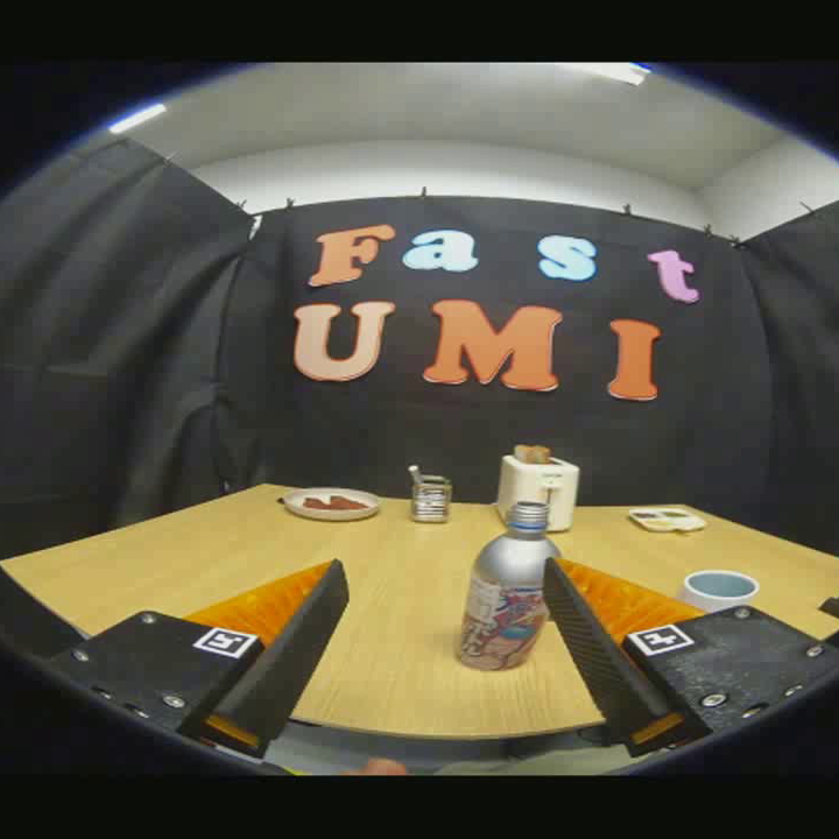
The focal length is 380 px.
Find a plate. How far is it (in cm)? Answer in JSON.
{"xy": [323, 493], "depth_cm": 82.6}
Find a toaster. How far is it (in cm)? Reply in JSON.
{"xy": [535, 481], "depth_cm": 64.1}
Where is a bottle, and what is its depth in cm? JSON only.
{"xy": [503, 598], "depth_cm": 23.6}
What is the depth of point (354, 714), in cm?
18.7
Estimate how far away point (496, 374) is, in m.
0.884
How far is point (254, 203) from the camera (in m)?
1.034
